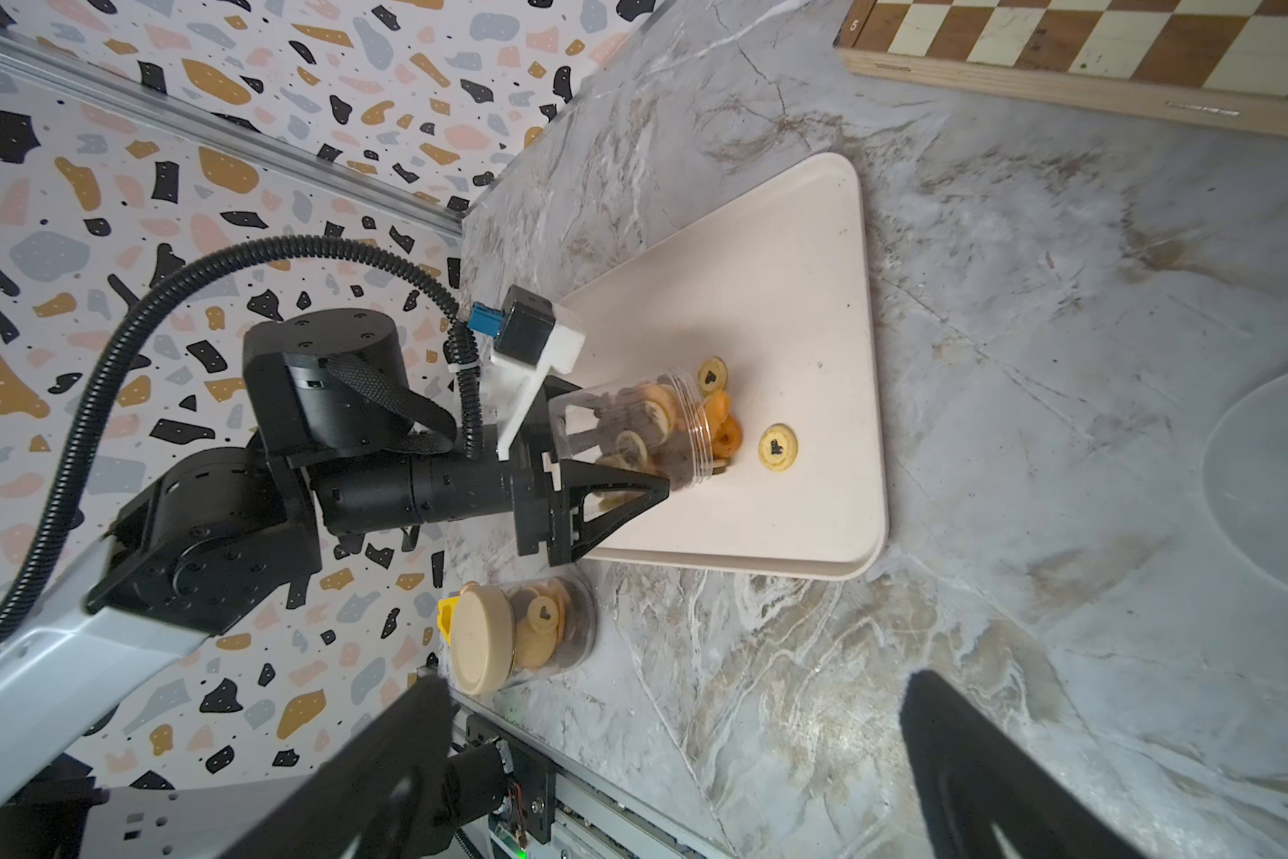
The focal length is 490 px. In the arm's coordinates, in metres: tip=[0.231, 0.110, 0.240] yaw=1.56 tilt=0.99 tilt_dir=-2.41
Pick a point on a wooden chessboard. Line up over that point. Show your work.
Wooden chessboard: at (1256, 59)
Spot straight below the gripper: (993, 596)
Offset right in the image: about 0.115 m
Offset up in the image: about 0.194 m
Image right, in the arm's axes = (cos(yaw), sin(yaw)) = (cos(1.56), sin(1.56)) = (0.011, 1.000)
Image up, in the arm's axes = (-sin(yaw), cos(yaw)) = (-1.000, 0.011)
Move = offset right * image right + offset up * image up = 0.115 * (0.011, 1.000) + 0.194 * (-1.000, 0.011) = (-0.193, 0.117) m
Target = tip + move = (0.231, 0.110) + (-0.193, 0.117) = (0.038, 0.227) m
Length of the move = sqrt((-0.193)^2 + 0.117^2) = 0.226 m
Lined up already (within 0.02 m)? 0.226 >= 0.02, so no
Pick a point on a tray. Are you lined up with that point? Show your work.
Tray: at (749, 289)
Spot straight below the gripper: (993, 596)
Offset right in the image: about -0.140 m
Offset up in the image: about 0.199 m
Image right, in the arm's axes = (cos(yaw), sin(yaw)) = (cos(1.56), sin(1.56)) = (0.011, 1.000)
Image up, in the arm's axes = (-sin(yaw), cos(yaw)) = (-1.000, 0.011)
Move = offset right * image right + offset up * image up = -0.140 * (0.011, 1.000) + 0.199 * (-1.000, 0.011) = (-0.201, -0.138) m
Target = tip + move = (0.231, 0.110) + (-0.201, -0.138) = (0.030, -0.028) m
Length of the move = sqrt((-0.201)^2 + (-0.138)^2) = 0.244 m
Lined up (within 0.02 m)? 0.244 >= 0.02, so no
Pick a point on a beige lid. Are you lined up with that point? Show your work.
Beige lid: at (483, 621)
Spot straight below the gripper: (993, 596)
Offset right in the image: about -0.346 m
Offset up in the image: about -0.044 m
Image right, in the arm's axes = (cos(yaw), sin(yaw)) = (cos(1.56), sin(1.56)) = (0.011, 1.000)
Image up, in the arm's axes = (-sin(yaw), cos(yaw)) = (-1.000, 0.011)
Move = offset right * image right + offset up * image up = -0.346 * (0.011, 1.000) + (-0.044) * (-1.000, 0.011) = (0.040, -0.346) m
Target = tip + move = (0.231, 0.110) + (0.040, -0.346) = (0.271, -0.236) m
Length of the move = sqrt(0.040^2 + (-0.346)^2) = 0.348 m
Lined up (within 0.02 m)? 0.348 >= 0.02, so no
